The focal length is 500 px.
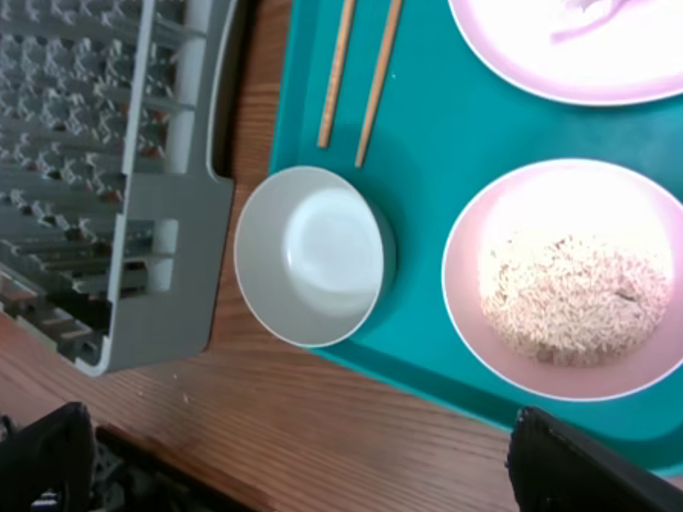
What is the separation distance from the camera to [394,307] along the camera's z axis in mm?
354

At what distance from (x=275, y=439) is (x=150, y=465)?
0.167 meters

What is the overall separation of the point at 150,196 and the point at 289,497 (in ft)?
0.894

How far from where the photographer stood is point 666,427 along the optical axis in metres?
0.280

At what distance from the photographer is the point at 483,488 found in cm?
33.4

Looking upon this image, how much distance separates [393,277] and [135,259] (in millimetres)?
189

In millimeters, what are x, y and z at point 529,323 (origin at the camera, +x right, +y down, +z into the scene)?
(105, 38, 289)

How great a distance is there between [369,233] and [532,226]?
0.353 ft

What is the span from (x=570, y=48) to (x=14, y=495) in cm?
31.4

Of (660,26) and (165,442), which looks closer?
(660,26)

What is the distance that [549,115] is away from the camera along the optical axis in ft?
0.975

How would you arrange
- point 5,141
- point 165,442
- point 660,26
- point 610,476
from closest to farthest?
point 610,476, point 660,26, point 165,442, point 5,141

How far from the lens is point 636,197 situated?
0.255 m

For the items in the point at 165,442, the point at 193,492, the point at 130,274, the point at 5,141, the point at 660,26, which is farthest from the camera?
the point at 5,141

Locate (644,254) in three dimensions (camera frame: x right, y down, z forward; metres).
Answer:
(0.154, -0.001, 0.265)

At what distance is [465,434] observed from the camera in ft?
1.105

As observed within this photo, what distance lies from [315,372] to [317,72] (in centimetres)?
23.1

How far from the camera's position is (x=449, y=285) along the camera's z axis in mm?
288

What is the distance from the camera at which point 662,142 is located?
0.895 feet

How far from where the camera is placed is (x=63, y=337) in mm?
407

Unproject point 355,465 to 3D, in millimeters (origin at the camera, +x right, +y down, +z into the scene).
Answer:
(10, 160, 382)

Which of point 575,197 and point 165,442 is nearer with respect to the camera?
point 575,197

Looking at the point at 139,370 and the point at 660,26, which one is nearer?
the point at 660,26
